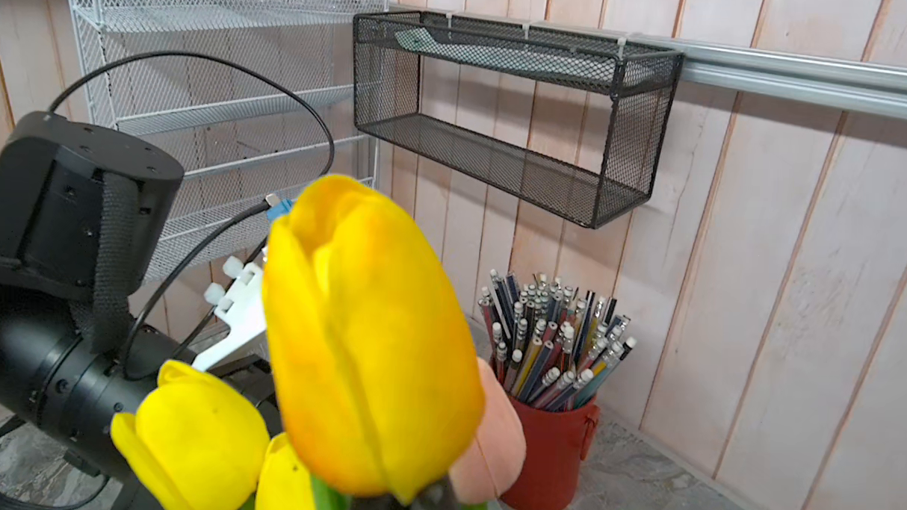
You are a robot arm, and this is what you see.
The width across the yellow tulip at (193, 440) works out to 4.1 cm.
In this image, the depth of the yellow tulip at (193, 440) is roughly 14.7 cm.
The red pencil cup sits 42.8 cm from the camera.
